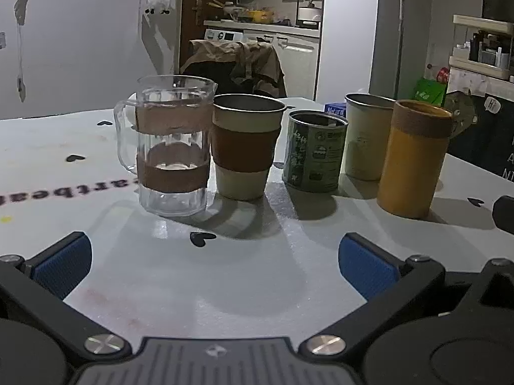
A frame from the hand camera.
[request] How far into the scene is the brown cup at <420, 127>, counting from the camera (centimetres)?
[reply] Around 33.3 cm.
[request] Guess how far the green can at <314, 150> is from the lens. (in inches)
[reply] The camera is 16.0 in from the green can at <314, 150>.
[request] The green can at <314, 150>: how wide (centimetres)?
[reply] I'd say 6.6 cm.
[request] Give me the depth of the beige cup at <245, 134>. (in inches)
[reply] Approximately 14.4 in.
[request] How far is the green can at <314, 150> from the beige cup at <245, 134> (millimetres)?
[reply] Just about 92 mm.
